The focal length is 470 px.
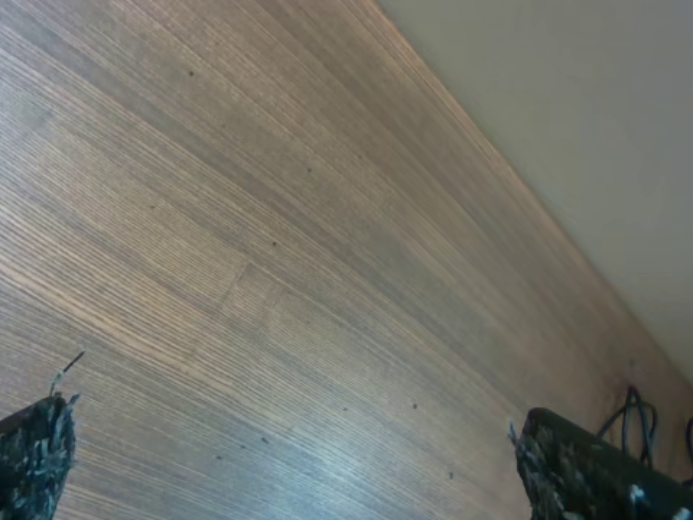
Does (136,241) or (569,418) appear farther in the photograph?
(569,418)

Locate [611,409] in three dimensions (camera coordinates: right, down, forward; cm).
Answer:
(36.2, 20.6, 67.5)

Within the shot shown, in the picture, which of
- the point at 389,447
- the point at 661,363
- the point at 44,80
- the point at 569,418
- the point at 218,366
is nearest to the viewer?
the point at 44,80

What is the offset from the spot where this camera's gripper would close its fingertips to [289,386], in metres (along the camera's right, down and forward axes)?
(-0.036, 0.066, 0.274)

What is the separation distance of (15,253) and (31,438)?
0.235 meters

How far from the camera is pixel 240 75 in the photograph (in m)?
0.357

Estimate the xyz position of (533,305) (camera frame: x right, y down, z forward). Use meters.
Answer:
(0.219, 0.054, 0.575)

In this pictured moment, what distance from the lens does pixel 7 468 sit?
70mm

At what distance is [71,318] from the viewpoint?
0.276 metres

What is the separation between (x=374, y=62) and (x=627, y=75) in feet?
0.708

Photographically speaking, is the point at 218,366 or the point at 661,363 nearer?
the point at 218,366

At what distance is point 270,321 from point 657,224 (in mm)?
459

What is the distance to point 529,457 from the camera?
9.7cm

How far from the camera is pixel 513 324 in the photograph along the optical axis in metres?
0.550

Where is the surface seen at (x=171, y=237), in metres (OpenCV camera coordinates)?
(-0.123, -0.016, 0.318)

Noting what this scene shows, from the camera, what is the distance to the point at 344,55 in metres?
0.420

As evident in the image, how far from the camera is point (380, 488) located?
0.419 meters

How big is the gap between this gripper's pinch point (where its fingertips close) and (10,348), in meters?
0.248

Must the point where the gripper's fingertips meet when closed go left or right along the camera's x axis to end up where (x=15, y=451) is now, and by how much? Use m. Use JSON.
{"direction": "left", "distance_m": 0.045}

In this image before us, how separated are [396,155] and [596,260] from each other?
365 millimetres

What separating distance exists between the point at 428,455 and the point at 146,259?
0.322 m

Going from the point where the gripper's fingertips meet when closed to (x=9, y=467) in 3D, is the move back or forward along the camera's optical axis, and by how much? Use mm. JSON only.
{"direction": "back", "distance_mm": 24}

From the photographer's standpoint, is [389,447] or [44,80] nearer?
[44,80]

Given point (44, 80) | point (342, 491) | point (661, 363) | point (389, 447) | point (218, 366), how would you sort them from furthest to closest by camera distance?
point (661, 363)
point (389, 447)
point (342, 491)
point (218, 366)
point (44, 80)

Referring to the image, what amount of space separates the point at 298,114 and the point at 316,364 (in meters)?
0.208

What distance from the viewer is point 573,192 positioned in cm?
56.6

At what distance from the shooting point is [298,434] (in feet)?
1.219
